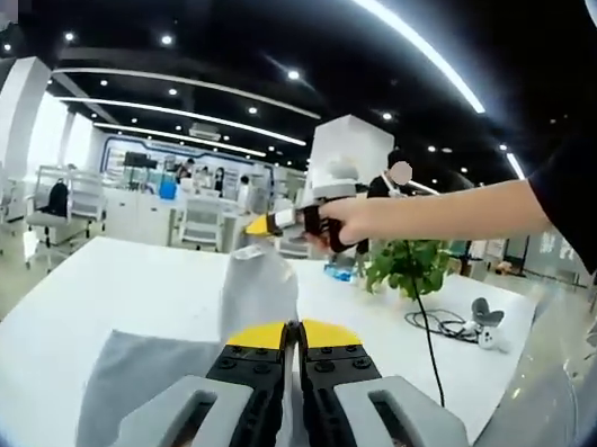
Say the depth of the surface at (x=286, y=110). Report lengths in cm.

423.0 cm

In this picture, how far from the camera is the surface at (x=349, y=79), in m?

2.841 m

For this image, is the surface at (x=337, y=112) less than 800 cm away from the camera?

Yep

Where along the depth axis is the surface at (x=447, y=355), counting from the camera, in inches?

19.4 in

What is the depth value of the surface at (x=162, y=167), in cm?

489.6 cm

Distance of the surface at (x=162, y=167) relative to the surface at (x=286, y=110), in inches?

125.0 in

